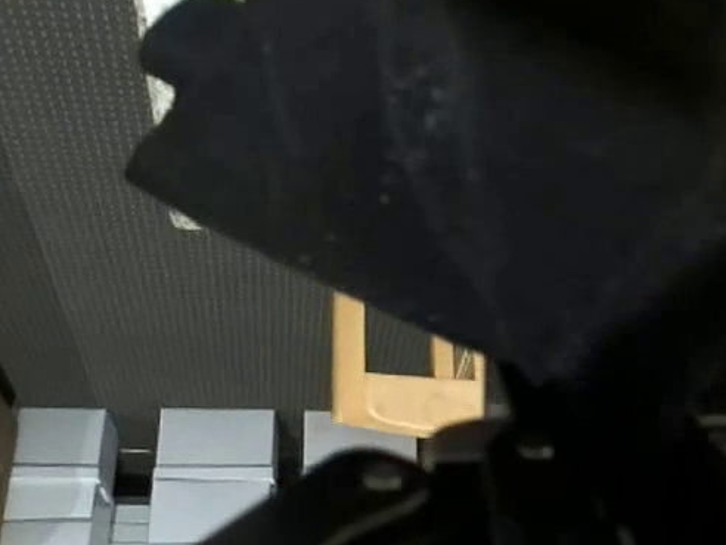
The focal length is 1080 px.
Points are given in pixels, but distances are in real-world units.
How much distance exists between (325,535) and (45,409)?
3.73 m

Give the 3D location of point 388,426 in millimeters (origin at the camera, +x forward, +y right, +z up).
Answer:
(1135, 27, -162)

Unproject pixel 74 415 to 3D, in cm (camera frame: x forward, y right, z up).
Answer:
(366.3, -97.4, -48.5)

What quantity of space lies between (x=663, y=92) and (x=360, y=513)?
0.06m

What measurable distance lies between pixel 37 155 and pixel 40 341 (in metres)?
0.94

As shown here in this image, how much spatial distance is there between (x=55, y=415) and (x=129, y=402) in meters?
0.25

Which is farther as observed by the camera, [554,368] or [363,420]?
[363,420]

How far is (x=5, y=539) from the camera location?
3.44 meters

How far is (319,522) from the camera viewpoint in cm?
11.1

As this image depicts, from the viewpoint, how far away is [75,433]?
3.64m

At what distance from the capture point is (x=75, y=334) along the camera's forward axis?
10.565 ft

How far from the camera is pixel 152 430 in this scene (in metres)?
3.83

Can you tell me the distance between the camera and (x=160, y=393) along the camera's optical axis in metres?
3.58

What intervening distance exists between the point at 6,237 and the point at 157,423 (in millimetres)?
1211

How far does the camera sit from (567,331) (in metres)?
0.13

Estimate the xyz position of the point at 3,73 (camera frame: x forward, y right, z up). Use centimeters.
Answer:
(223.6, -73.3, 40.6)

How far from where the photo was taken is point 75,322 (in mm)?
3147

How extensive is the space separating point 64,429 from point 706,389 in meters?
3.68

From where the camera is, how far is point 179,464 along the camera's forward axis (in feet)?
11.81

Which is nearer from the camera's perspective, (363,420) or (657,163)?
(657,163)
